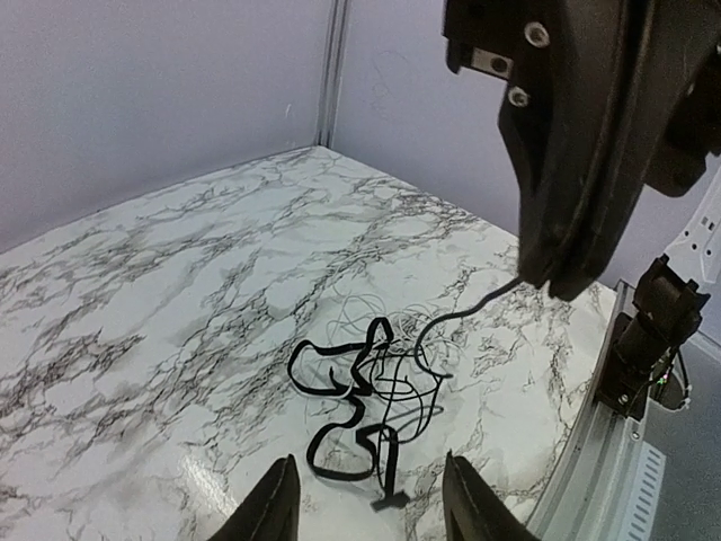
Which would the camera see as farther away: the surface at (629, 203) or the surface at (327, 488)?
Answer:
surface at (327, 488)
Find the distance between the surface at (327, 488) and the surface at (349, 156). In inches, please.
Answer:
30.1
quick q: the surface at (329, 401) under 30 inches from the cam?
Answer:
Yes
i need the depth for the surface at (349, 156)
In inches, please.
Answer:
34.6
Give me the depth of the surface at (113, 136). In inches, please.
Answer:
19.6
